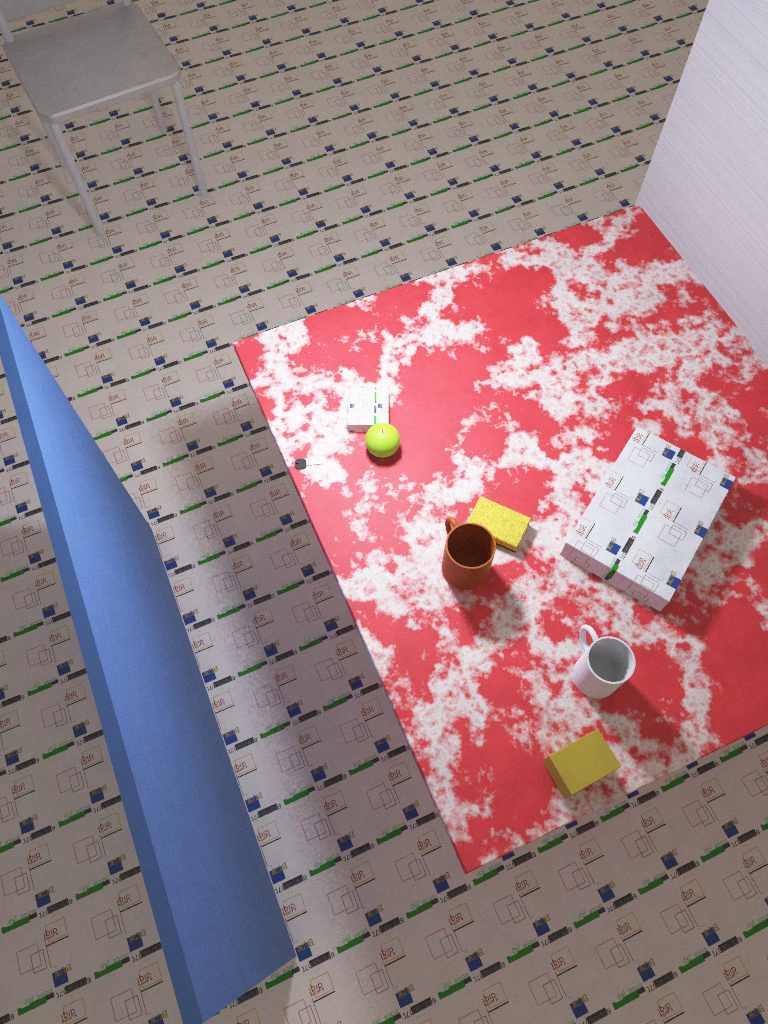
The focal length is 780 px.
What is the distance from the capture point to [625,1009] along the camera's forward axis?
5.467ft

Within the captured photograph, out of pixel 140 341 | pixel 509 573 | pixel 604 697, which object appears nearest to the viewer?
pixel 604 697

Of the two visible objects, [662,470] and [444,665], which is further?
[662,470]

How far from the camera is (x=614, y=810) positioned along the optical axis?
184.2 centimetres

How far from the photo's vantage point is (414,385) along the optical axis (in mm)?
1586

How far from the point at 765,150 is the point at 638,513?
699mm

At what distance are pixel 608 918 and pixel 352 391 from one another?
129.6cm

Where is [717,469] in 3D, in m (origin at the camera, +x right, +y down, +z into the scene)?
(0.615, -0.078, 1.435)

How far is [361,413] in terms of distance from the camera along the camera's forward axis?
1.525m

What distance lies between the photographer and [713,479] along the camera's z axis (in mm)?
1426

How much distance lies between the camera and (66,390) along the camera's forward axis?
7.775ft

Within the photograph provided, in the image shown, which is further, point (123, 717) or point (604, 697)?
point (604, 697)

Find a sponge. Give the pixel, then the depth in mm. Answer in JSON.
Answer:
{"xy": [501, 523], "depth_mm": 1420}

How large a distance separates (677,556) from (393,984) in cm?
111.7

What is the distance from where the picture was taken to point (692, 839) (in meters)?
1.813

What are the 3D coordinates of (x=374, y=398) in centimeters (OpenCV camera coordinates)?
(-1.9, -22.5, 154.0)

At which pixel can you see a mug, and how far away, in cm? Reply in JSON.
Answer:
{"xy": [604, 663], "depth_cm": 132.9}

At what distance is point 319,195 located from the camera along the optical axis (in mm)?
2730

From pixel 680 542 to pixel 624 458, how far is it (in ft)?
0.612
